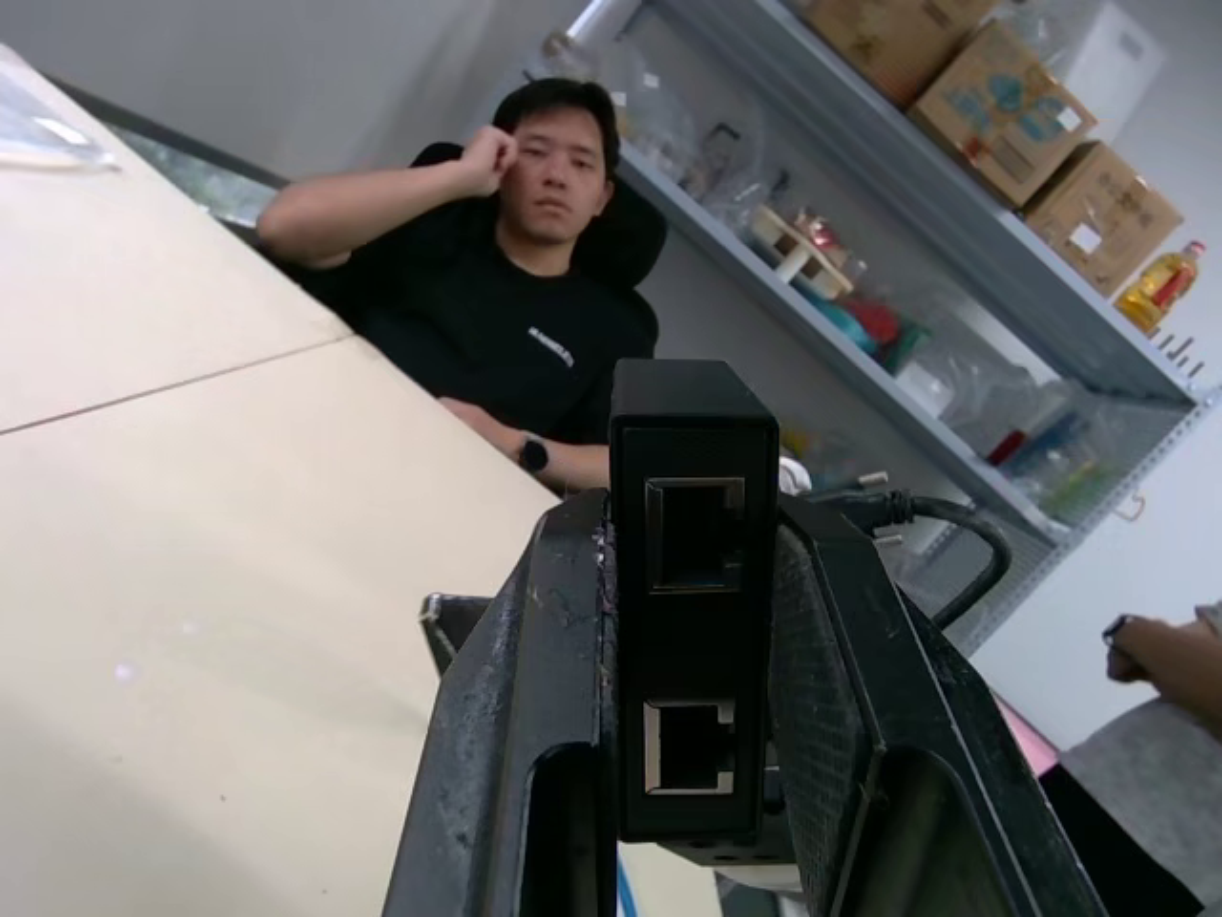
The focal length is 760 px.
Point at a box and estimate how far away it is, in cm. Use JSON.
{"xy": [692, 612], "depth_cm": 8.9}
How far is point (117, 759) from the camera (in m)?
0.218
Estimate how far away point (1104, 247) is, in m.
1.479
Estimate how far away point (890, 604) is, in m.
0.070
